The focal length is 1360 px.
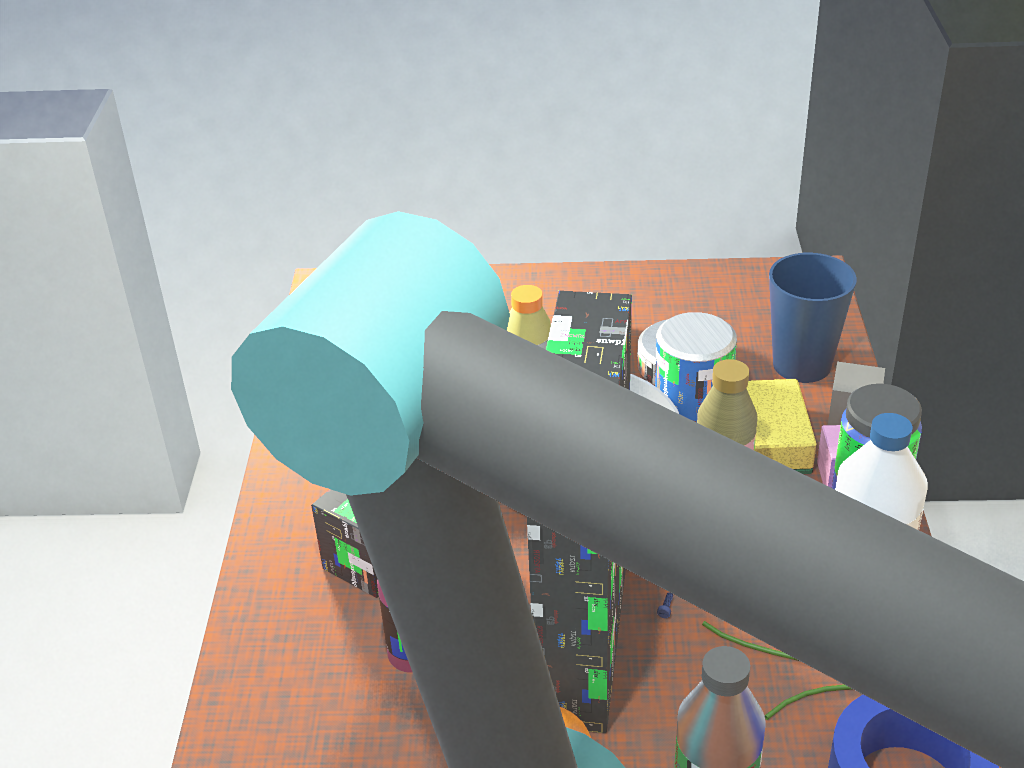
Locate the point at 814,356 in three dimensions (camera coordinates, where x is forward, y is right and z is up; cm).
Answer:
(134.7, 29.9, 2.7)

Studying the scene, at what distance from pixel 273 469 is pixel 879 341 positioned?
120.3cm

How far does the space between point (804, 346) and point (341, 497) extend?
48.9 centimetres

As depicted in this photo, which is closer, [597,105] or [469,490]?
[469,490]

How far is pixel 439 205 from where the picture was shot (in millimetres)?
3061

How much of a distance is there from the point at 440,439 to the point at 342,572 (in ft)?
1.953

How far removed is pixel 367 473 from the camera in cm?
63.0

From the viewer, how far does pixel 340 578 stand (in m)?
1.186

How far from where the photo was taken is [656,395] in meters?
1.283

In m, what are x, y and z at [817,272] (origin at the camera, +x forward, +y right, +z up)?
(1.366, 0.306, 0.112)

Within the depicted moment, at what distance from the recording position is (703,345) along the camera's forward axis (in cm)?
124.7

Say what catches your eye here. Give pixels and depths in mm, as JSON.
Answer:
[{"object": "bottle", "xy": [721, 716], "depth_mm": 869}]

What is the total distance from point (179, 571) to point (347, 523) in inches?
45.73

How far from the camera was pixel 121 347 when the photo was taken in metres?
2.086

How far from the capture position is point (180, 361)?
2643mm

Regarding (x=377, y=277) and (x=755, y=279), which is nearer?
(x=377, y=277)

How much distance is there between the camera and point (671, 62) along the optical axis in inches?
140.94
